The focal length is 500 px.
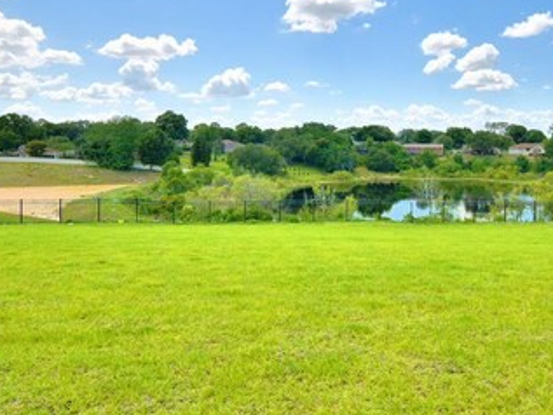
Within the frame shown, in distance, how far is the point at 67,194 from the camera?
57384 millimetres

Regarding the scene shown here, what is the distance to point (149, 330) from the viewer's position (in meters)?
6.62

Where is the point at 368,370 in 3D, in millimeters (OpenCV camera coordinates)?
(971, 1661, 5321)

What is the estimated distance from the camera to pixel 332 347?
5.92 m

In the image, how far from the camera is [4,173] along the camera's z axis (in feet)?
223

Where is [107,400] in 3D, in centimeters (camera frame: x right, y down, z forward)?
(-150, 170, 483)

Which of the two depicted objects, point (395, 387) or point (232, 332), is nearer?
point (395, 387)

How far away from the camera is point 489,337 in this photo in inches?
242

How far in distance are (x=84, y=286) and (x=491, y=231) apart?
15497 millimetres

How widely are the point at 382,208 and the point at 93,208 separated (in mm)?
25479

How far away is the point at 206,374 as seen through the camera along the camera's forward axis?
17.4 ft

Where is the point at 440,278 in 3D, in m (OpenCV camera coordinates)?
(3.04, 1.28, 9.21)

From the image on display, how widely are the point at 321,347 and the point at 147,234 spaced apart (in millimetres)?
12468

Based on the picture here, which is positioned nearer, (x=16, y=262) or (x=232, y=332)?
(x=232, y=332)

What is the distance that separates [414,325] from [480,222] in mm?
20793

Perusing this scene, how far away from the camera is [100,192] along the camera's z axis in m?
57.3

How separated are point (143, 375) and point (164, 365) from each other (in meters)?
0.29

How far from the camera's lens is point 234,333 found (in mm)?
6418

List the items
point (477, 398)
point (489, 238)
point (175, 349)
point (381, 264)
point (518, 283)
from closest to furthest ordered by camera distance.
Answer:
point (477, 398) < point (175, 349) < point (518, 283) < point (381, 264) < point (489, 238)

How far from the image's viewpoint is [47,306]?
25.5 feet

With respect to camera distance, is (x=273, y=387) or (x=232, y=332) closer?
(x=273, y=387)

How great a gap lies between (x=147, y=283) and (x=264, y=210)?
958 inches

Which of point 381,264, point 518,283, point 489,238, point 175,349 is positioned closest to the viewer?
point 175,349
